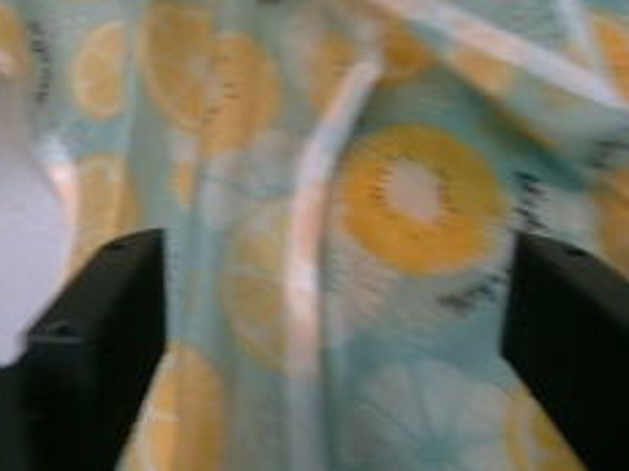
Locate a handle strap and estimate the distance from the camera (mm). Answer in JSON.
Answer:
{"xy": [309, 279], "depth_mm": 152}

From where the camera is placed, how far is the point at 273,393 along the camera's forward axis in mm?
142

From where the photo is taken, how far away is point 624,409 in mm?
73

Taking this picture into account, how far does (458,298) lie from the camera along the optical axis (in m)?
0.153

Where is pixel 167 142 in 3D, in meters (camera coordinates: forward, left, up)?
(0.174, 0.044, 0.028)

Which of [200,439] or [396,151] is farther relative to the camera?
[396,151]

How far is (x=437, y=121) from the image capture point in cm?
17.3

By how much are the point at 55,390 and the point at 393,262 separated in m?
0.105

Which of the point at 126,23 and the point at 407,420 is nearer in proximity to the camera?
the point at 407,420

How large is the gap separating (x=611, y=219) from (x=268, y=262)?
9.2 centimetres

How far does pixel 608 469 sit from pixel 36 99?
0.584 feet

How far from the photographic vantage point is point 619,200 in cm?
16.4

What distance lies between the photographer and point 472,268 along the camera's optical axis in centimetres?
15.7

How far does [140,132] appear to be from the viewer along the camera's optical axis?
0.569 feet

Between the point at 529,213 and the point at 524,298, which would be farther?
the point at 529,213

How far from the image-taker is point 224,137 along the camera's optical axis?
170mm

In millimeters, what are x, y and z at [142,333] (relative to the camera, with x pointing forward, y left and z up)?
(84, 25, -14)

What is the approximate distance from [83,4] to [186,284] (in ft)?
0.333
